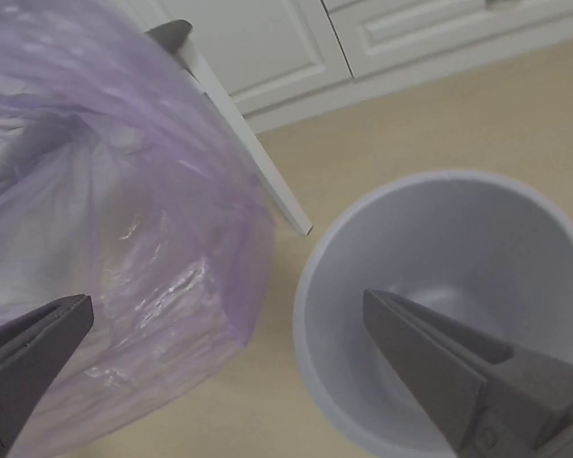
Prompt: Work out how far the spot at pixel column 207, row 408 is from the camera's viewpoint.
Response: 46.7 centimetres

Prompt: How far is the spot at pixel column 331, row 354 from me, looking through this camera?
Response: 27.3 centimetres

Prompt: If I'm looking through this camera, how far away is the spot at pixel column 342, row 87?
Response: 69.3 centimetres

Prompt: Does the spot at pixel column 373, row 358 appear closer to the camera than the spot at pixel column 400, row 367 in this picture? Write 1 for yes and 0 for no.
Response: 0

